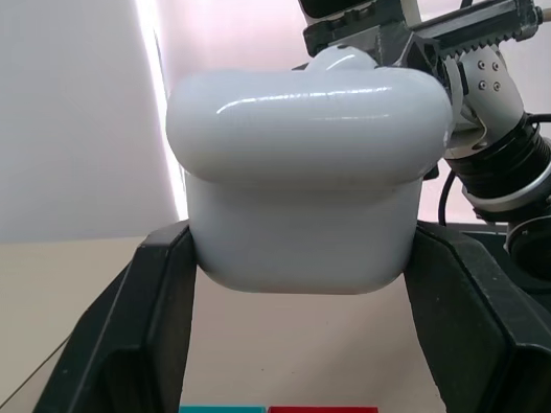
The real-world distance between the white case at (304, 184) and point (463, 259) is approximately 3.1 cm.
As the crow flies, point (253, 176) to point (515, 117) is 24.0 cm.
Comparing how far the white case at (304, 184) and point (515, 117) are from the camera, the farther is point (515, 117).
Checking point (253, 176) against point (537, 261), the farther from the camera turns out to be point (537, 261).
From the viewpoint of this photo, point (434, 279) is 8.2 cm away.
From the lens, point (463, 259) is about 7.4 cm away.
